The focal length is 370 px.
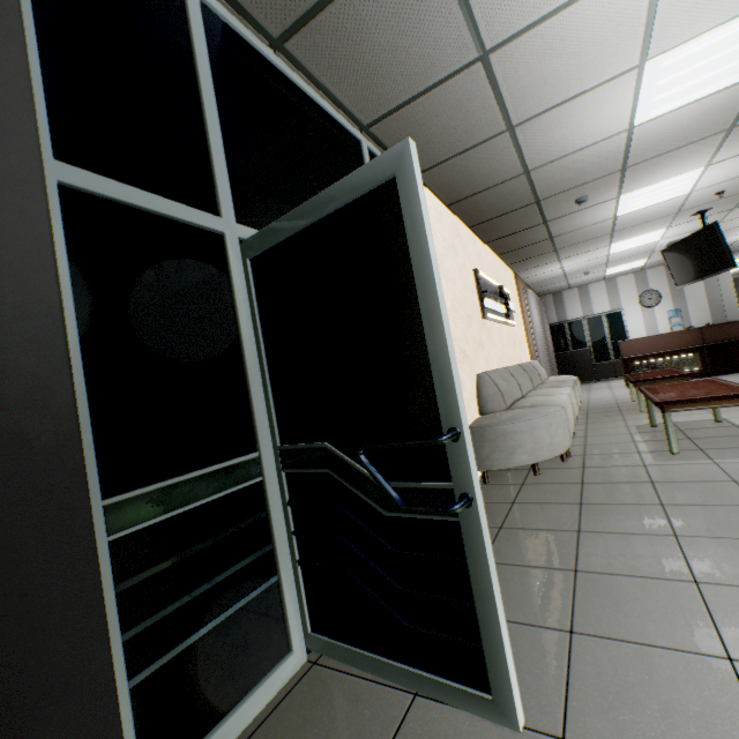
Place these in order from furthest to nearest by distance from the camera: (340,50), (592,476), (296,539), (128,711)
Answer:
(592,476)
(340,50)
(296,539)
(128,711)

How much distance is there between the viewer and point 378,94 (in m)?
2.74

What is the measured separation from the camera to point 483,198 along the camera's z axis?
4.73 metres

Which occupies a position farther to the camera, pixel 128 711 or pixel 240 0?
pixel 240 0

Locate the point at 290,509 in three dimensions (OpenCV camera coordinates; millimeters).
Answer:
(-376, 667, 1757)

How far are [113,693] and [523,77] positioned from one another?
161 inches

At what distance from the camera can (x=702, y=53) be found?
291 cm

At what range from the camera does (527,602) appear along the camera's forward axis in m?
1.80

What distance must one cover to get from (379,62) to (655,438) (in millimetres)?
4698

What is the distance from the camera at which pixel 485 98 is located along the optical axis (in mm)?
2980

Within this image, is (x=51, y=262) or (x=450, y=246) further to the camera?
(x=450, y=246)

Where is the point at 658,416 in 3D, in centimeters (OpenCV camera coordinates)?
(425, 69, 543)

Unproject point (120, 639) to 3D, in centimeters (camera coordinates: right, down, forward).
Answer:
(-74, 80, 110)

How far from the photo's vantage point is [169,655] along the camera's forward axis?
1.22m

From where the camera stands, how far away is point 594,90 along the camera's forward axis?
10.2 feet

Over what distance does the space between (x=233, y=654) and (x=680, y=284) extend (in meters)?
9.52

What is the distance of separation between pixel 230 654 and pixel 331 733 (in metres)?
0.46

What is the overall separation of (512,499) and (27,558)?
314 centimetres

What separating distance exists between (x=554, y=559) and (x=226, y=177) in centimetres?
270

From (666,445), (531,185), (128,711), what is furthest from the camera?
(531,185)

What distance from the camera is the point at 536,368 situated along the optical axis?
768 centimetres

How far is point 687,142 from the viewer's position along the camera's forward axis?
425 cm

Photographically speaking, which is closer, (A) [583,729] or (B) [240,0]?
(A) [583,729]
